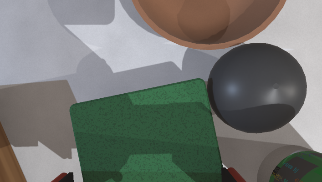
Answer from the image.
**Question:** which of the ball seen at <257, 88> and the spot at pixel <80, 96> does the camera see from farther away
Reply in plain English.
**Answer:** I'd go with the spot at pixel <80, 96>.

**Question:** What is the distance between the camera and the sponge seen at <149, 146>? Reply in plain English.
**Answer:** Maybe 0.106m.

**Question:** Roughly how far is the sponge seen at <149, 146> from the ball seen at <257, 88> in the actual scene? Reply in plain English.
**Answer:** The distance is about 0.058m.

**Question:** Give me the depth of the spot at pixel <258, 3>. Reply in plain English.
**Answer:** About 0.125m.

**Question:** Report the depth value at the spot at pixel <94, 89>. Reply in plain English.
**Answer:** Depth: 0.140m.

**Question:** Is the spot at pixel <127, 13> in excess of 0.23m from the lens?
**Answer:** no

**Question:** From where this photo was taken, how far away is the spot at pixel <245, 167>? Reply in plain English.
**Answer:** Somewhere near 0.137m.

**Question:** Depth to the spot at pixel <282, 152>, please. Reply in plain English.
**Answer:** The depth is 0.129m.

